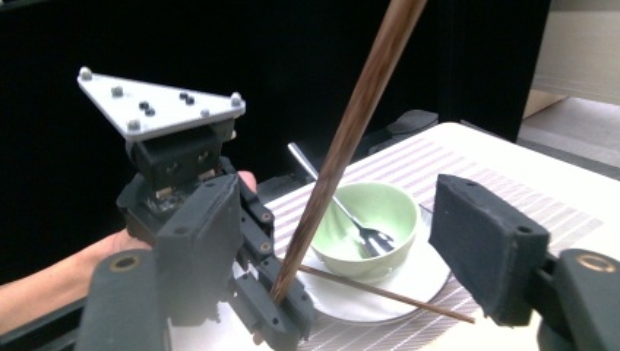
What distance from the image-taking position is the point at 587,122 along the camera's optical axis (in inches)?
62.20

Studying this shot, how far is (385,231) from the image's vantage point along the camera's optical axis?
0.38 metres

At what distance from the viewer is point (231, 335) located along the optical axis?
12.55 inches

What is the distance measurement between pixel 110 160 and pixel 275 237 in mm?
923

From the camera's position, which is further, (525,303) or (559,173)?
(559,173)

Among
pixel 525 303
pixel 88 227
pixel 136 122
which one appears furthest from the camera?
pixel 88 227

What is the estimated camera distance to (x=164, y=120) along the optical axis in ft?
0.49

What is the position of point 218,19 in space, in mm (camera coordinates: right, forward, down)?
(-307, 1077, -531)

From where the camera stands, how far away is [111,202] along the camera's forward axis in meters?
1.16

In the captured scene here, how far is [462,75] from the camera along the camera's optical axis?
142.9 cm

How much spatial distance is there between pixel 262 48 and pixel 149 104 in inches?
44.91

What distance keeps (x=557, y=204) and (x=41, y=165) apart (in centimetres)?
130.9

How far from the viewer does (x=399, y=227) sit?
35.7cm

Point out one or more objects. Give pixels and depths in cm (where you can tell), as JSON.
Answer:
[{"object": "white plate", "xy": [417, 281], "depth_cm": 33.3}, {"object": "held chopstick", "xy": [351, 132]}, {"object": "fork", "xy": [344, 209], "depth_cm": 37.2}]

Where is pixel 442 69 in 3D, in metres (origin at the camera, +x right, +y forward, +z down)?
(0.631, 1.490, -0.500)

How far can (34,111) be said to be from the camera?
3.056 ft

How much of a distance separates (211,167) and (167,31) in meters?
1.02

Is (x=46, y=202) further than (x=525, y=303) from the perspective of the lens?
Yes
